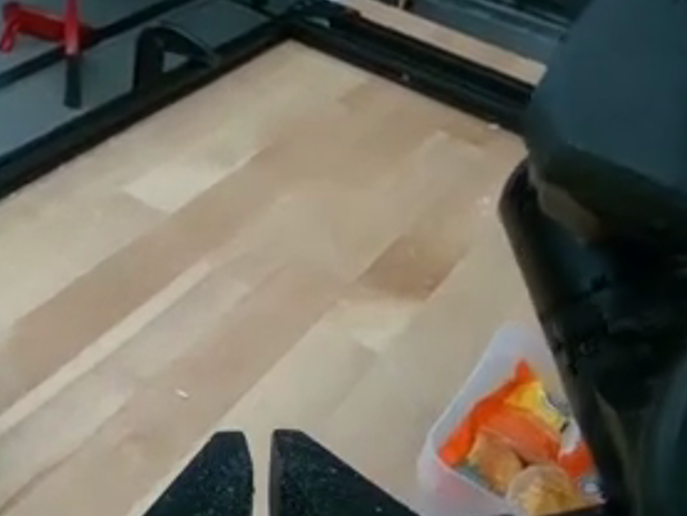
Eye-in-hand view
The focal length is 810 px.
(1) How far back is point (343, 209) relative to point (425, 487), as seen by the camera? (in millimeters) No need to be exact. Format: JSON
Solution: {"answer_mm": 219}
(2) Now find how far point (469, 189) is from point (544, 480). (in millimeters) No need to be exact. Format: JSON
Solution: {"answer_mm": 354}
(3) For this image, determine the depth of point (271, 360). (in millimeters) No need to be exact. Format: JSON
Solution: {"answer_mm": 492}
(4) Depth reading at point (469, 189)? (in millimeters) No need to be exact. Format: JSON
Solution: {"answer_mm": 709}
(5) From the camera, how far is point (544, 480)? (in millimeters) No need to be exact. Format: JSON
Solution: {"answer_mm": 393}
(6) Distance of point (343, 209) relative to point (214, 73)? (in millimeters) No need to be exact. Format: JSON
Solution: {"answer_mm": 213}
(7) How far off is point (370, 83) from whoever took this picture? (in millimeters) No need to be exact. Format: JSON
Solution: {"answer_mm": 825}
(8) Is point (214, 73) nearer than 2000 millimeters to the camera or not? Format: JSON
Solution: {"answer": true}
